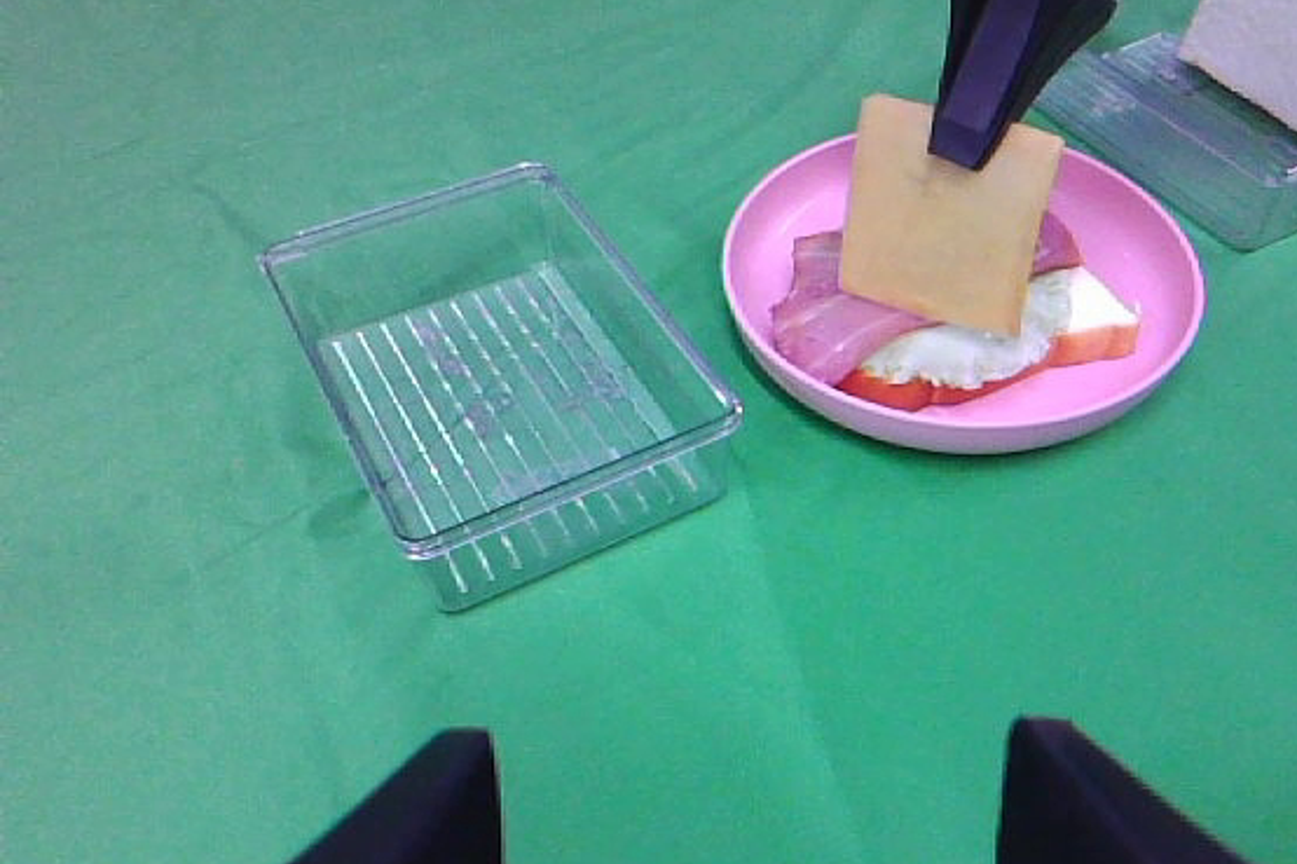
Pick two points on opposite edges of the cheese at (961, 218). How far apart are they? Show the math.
Actual size ≈ 7.5 cm
Edges: (850, 195), (1035, 234)
Size in pixels = √((1035 − 850)² + (234 − 195)²) = 189 px
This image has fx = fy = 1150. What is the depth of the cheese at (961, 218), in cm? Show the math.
Depth = focal length × actual size ÷ size in pixels = 1150 × 7.5 ÷ 189 = 45.6 cm
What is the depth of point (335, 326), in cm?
52.6
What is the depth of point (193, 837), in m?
0.374
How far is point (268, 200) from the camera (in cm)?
59.5
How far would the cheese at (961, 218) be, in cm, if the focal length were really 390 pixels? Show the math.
Depth = focal length × actual size ÷ size in pixels = 390 × 7.5 ÷ 189 = 15.5 cm
